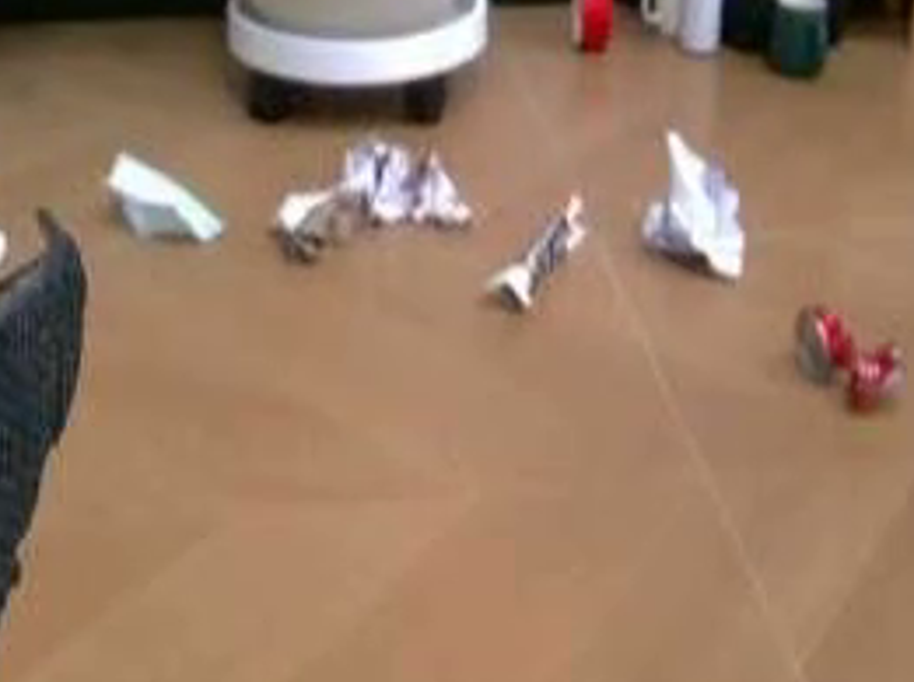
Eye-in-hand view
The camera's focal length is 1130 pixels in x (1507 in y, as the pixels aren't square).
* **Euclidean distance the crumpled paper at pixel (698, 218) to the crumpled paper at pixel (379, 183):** 39.0 centimetres.
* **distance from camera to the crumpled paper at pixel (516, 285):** 120.7 centimetres.
